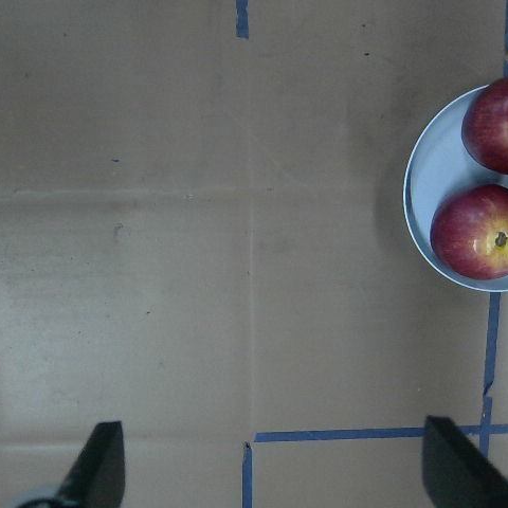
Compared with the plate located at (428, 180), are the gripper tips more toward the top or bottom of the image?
The gripper tips are closer to the bottom edge than the plate located at (428, 180).
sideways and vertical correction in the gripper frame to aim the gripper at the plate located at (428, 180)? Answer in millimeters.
To line the gripper up with the plate located at (428, 180) in its own frame, it should move 160mm to the right and 96mm up.
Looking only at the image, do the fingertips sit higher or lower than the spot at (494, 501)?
In the image, the fingertips appear higher than the spot at (494, 501).
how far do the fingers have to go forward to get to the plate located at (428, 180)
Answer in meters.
The approach depth from the fingertips to the plate located at (428, 180) is about 0.294m.
